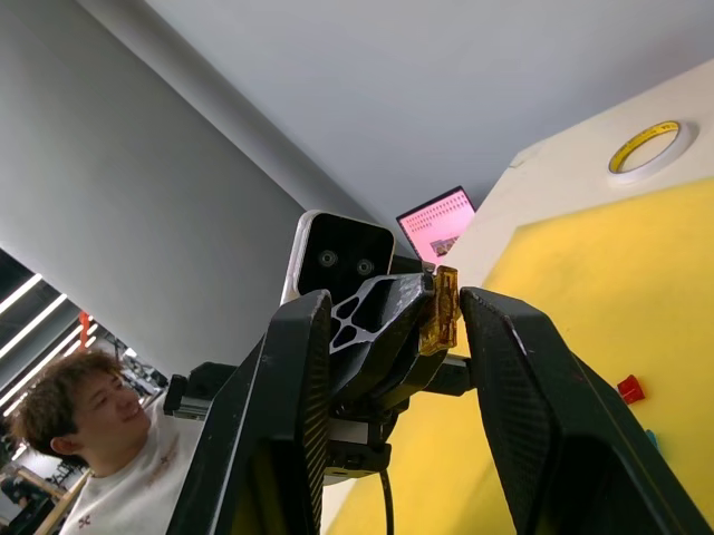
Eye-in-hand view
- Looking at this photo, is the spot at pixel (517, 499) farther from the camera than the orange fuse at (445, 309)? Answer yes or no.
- No
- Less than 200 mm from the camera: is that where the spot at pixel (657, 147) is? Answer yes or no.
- No
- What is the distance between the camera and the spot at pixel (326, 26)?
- 813 mm
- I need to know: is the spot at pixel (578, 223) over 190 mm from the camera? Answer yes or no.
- Yes
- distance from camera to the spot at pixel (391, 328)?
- 100 mm
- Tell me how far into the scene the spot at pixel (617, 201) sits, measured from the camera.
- 429 mm
